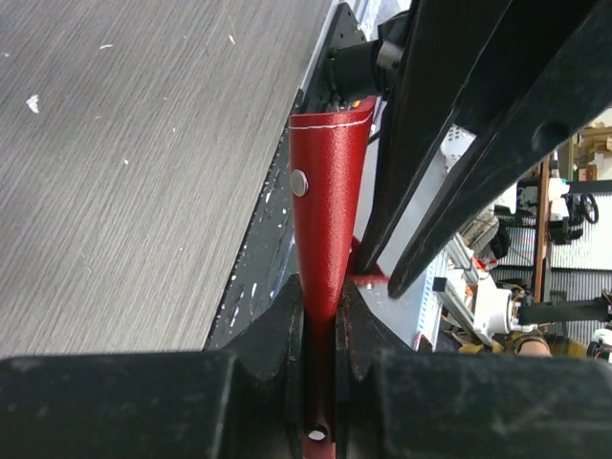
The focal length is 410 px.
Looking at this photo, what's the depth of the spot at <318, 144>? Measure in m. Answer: 0.092 meters
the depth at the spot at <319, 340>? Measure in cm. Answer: 10.5 centimeters
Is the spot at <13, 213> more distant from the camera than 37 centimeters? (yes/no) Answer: no
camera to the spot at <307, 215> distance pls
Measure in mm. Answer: 98 millimeters
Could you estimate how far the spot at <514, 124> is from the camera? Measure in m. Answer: 0.112 meters
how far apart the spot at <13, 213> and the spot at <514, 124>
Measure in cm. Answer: 25.8 centimeters
